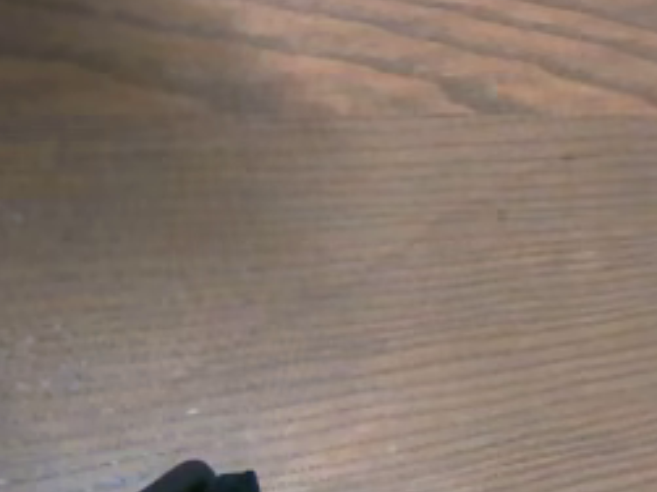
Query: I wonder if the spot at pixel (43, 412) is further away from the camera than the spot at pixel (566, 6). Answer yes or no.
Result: No
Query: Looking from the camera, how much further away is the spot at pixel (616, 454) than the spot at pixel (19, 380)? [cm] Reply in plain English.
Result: It's 5.6 centimeters deeper.
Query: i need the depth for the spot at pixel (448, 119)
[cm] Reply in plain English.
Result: That's 28.4 centimeters.
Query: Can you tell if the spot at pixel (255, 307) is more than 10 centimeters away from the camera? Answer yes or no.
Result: Yes
